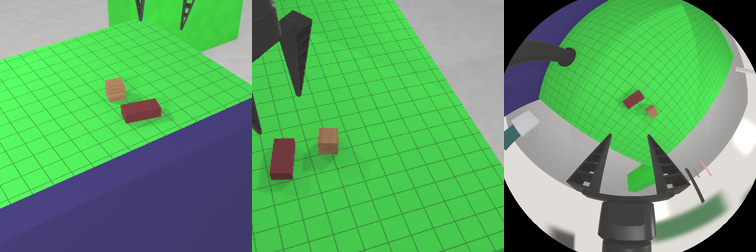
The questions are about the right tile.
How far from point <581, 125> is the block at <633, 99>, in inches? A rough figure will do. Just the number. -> 11
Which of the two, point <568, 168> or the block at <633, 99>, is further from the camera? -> point <568, 168>
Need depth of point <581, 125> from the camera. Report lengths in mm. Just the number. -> 364
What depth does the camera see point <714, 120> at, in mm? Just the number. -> 1277
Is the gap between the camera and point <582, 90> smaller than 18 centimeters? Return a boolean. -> false
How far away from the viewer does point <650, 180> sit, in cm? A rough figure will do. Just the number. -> 120
